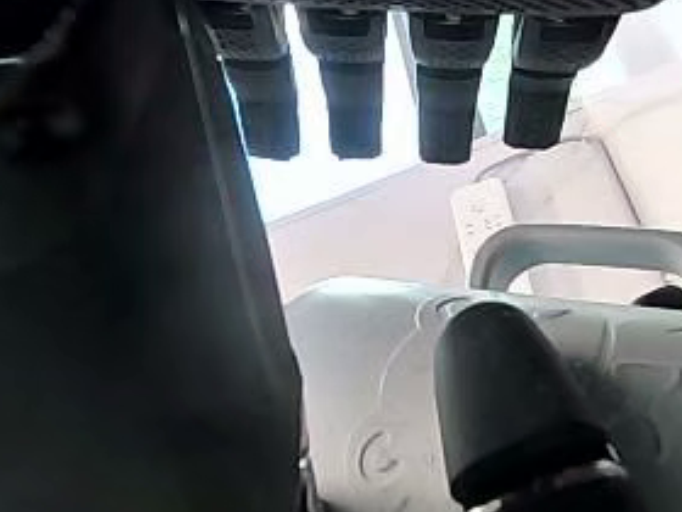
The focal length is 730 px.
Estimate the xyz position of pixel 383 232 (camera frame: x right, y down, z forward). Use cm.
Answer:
(5.0, -2.6, 85.5)

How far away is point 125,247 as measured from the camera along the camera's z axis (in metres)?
0.051

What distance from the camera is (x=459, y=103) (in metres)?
0.148

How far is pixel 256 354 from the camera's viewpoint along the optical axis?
0.208ft

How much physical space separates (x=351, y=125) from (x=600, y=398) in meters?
0.082

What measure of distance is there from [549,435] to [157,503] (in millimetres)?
39

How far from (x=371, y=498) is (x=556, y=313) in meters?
0.035

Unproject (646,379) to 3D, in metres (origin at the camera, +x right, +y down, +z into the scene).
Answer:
(0.039, 0.016, 0.092)

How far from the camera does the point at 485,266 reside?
0.142 meters

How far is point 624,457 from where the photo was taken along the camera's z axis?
3.52 inches

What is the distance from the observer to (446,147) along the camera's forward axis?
0.160 meters

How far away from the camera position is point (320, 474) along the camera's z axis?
9.9 centimetres

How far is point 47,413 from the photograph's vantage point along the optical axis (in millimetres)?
54

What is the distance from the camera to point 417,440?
3.76 inches

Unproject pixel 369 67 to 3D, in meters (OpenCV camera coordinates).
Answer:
(0.005, -0.036, 0.139)

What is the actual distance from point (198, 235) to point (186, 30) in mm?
15

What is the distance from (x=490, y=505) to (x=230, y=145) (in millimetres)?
44
